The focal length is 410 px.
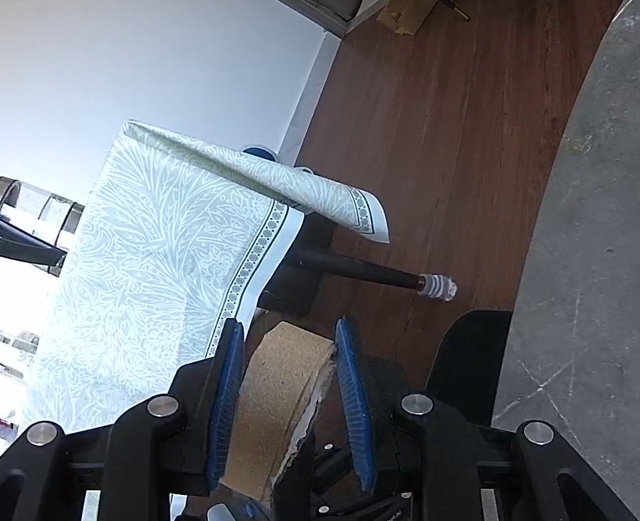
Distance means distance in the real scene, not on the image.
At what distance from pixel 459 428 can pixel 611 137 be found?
0.489 feet

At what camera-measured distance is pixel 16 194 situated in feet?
1.934

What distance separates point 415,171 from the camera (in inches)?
44.69

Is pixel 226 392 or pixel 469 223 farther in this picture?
pixel 469 223

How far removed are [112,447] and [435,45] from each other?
1483 millimetres

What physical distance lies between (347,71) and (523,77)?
116.3 centimetres

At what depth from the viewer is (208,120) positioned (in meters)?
1.783

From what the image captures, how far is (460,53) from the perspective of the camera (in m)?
1.111

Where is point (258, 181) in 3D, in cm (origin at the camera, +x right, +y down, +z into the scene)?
(-8.5, -11.0, 55.9)

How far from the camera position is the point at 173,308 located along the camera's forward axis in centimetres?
53.9

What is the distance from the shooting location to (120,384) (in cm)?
50.2

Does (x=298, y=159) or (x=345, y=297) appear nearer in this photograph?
(x=345, y=297)

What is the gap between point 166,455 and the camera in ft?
0.230

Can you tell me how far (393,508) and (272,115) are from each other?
1.943 m

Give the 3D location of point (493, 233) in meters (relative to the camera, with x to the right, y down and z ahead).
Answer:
(0.374, -0.052, 0.825)

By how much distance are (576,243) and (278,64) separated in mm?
2066

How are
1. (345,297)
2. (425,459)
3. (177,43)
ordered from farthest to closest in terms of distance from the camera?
(177,43) > (345,297) > (425,459)

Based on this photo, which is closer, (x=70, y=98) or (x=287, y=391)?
(x=287, y=391)

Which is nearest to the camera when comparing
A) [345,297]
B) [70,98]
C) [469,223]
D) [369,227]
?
[369,227]

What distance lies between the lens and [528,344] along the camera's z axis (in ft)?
0.506

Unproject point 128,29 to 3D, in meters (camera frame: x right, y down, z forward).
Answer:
(-0.887, -1.064, 1.532)

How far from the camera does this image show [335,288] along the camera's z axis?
1.269 meters

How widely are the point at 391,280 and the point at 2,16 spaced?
200.2 centimetres
